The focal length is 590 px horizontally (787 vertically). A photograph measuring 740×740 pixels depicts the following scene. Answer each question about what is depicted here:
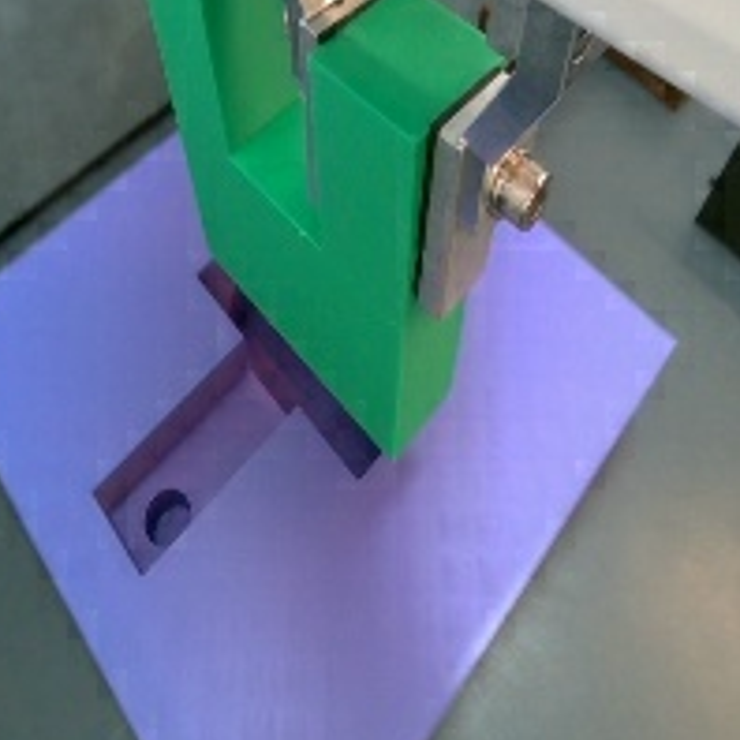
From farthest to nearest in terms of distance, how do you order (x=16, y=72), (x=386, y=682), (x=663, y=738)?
(x=16, y=72) → (x=663, y=738) → (x=386, y=682)

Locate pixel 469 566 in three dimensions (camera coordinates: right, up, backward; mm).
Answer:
(36, -53, -214)

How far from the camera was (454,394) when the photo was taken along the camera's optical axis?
0.790 feet

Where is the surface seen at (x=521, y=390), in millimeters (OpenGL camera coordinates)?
(62, -6, -243)

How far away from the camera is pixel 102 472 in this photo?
0.732ft

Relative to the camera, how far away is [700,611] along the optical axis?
0.867 feet

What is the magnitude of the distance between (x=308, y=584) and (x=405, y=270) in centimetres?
10.8

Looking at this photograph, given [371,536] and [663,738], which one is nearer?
[371,536]

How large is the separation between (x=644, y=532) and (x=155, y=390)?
0.740ft

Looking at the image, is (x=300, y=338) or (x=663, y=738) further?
(x=663, y=738)

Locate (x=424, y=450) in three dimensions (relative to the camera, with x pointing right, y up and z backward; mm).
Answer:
(21, -23, -231)

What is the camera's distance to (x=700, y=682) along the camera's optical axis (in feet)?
0.829

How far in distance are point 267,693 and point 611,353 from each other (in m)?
0.171

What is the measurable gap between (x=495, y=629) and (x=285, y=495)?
83mm

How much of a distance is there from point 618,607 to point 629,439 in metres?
0.065

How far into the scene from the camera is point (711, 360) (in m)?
0.315

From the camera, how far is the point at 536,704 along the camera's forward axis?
247 millimetres

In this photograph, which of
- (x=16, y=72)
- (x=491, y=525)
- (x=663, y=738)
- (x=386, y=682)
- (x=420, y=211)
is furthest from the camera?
(x=16, y=72)

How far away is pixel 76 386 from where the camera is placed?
23.6 cm

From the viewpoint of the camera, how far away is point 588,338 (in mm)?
253

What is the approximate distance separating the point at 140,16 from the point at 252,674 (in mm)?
304

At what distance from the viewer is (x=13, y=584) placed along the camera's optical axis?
0.257 meters

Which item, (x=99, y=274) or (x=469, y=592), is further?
(x=99, y=274)
